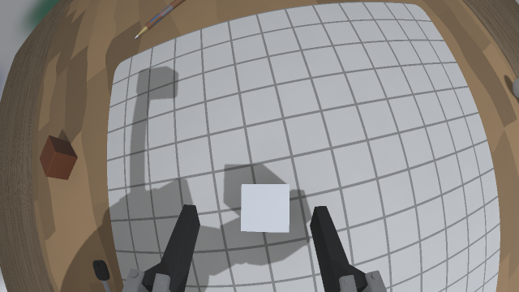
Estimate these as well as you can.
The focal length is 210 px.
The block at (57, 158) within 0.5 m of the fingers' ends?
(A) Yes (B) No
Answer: A
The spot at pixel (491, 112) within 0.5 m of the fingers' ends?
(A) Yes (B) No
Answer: A
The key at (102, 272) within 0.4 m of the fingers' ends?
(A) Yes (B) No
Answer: A
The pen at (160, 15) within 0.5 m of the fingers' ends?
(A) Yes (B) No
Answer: A
